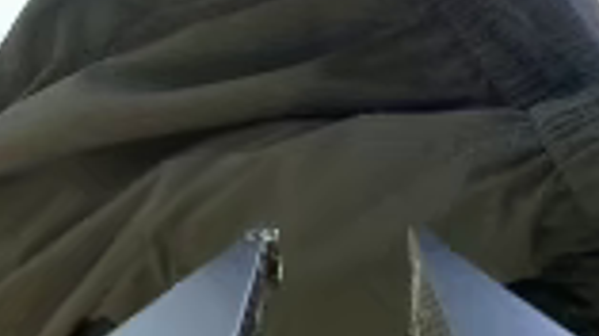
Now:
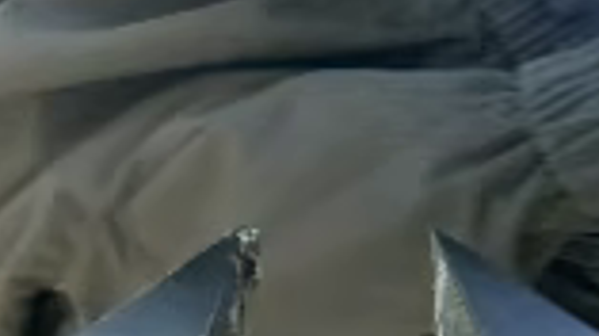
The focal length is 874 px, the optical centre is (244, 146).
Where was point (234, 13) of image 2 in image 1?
[290, 80]
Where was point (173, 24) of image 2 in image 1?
[237, 89]
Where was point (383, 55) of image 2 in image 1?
[412, 114]
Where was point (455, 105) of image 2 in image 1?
[485, 134]
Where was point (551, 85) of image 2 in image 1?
[557, 117]
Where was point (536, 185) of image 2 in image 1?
[549, 185]
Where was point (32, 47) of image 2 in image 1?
[105, 109]
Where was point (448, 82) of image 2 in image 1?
[477, 119]
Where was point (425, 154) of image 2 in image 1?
[462, 170]
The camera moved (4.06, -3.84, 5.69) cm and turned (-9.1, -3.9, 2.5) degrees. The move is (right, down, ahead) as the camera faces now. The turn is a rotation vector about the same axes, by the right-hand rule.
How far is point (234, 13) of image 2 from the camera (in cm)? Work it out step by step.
Match in image 1: (290, 80)
Lens distortion: small
Corrected for the turn = (290, 80) rotated by (9.1, 3.9, -2.5) degrees = (346, -67)
Shift in x = 346 - 234 = 112 px
Pixels from centre = 346 - 244 = 102 px
Depth = (focal length × move right - pixels from centre × move ahead) / shift = (874 × 4.06 - 102 × 5.69) / 112 = (3548.44 - 580.38) / 112 = 2968.06 / 112 = 26.5 cm
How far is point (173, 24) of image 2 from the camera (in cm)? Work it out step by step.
Match in image 1: (237, 89)
Lens distortion: small
Corrected for the turn = (237, 89) rotated by (9.1, 3.9, -2.5) degrees = (292, -54)
Shift in x = 292 - 173 = 119 px
Pixels from centre = 292 - 244 = 48 px
Depth = (focal length × move right - pixels from centre × move ahead) / shift = (874 × 4.06 - 48 × 5.69) / 119 = (3548.44 - 273.12) / 119 = 3275.32 / 119 = 27.5 cm
